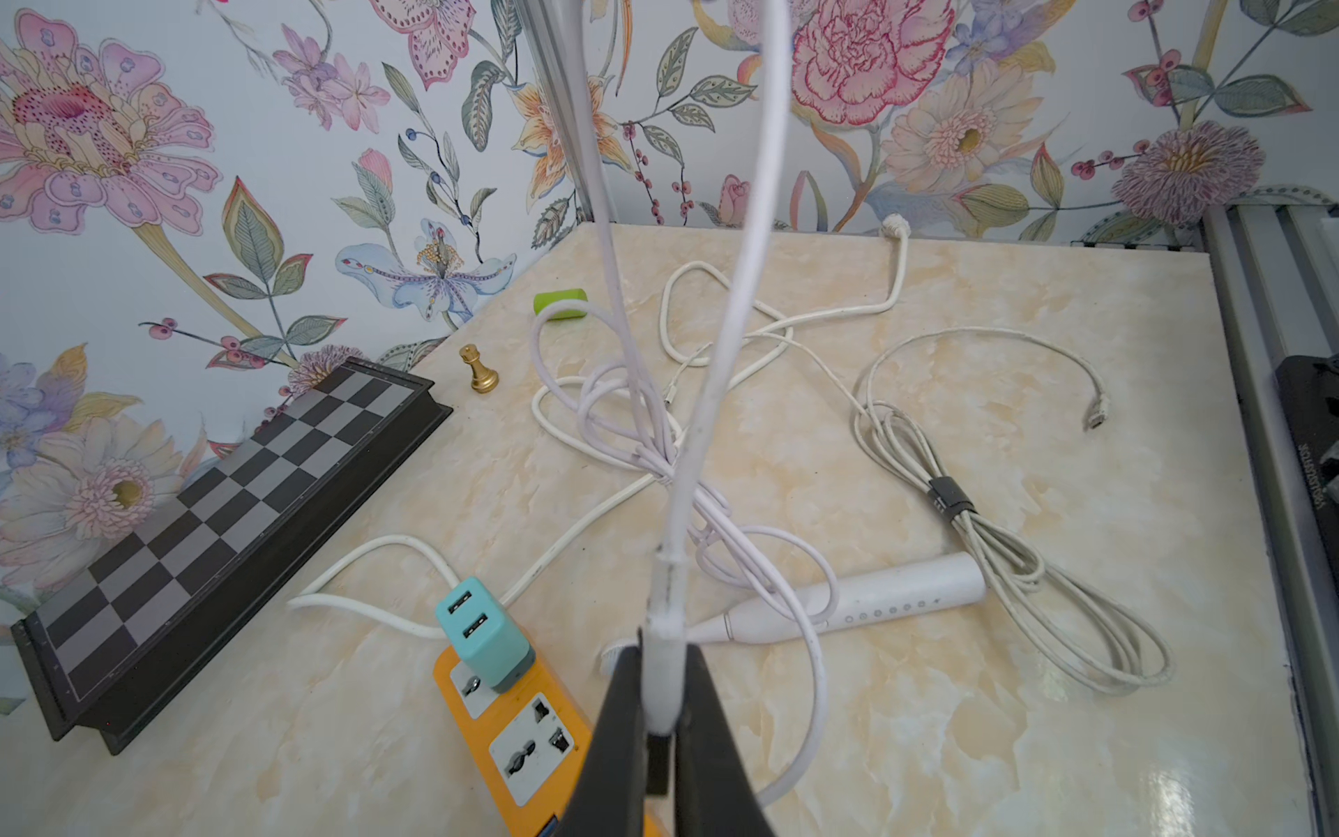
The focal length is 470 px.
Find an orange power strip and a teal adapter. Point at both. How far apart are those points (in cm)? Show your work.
Orange power strip: at (523, 727), depth: about 23.8 cm
Teal adapter: at (485, 637), depth: about 23.0 cm
Offset across the image: about 4.9 cm
Depth offset = 23.8 - 23.0 = 0.8 cm
Distance = sqrt(offset across the image^2 + depth offset^2) = sqrt(4.9^2 + 0.8^2) = 5.0 cm
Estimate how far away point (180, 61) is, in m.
0.388
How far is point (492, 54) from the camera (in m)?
0.613
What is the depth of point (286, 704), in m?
0.310
